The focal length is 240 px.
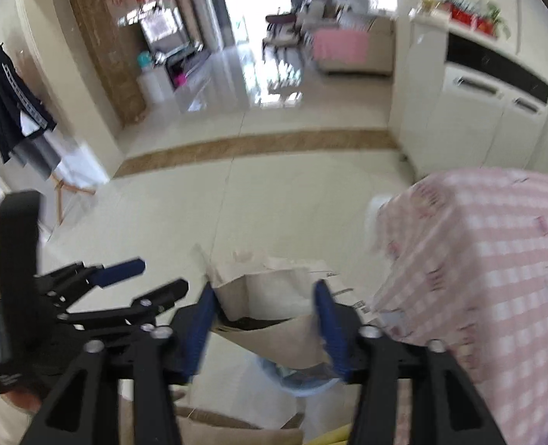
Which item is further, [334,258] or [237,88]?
[237,88]

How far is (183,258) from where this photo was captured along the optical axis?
99.9cm

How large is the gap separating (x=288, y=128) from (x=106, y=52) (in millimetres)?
2230

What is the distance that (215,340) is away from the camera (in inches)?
30.18

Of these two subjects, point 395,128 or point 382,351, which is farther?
point 395,128

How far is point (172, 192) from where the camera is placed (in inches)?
50.84

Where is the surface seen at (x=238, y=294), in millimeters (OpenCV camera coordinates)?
(-17, 34, 109)

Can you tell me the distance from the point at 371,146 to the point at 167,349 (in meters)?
1.488

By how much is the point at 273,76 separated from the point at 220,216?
2025 mm

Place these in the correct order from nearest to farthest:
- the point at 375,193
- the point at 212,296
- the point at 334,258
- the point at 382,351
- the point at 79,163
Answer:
the point at 382,351 → the point at 212,296 → the point at 334,258 → the point at 375,193 → the point at 79,163

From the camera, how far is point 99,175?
150.7cm

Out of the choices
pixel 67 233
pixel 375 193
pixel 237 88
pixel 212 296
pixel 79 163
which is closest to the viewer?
pixel 212 296

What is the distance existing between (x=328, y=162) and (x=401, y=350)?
50.44 inches

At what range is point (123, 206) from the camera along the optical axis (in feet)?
4.236

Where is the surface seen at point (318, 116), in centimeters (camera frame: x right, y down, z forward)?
(32.9, -77.2, 159.9)

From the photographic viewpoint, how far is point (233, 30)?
371.1 cm

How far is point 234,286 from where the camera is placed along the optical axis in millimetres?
108

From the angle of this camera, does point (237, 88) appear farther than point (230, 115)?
Yes

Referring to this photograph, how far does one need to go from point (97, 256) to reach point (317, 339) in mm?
1415

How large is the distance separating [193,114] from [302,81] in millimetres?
1150

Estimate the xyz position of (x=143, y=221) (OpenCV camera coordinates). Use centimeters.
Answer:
(-72.4, -1.0, 117.8)

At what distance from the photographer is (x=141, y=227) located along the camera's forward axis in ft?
3.776

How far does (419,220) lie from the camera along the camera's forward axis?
20.7 centimetres
